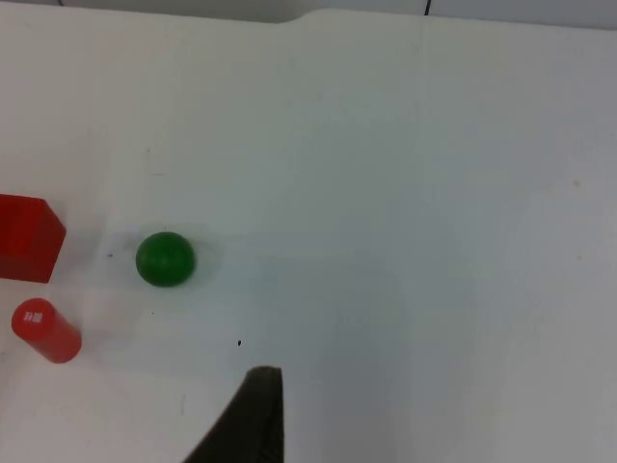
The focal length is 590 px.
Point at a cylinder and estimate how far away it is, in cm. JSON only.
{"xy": [43, 331], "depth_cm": 38.8}
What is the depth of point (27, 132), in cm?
53.7
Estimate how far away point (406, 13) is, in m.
0.630
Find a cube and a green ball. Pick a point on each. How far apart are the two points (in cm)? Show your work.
Cube: at (28, 236), depth: about 43.1 cm
Green ball: at (165, 258), depth: about 44.1 cm
Gap in the image plane: about 9.8 cm
Depth gap = 44.1 - 43.1 = 1.0 cm
Total distance = sqrt(gap in the image plane^2 + depth gap^2) = sqrt(9.8^2 + 1.0^2) = 9.9 cm
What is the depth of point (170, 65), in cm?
58.3
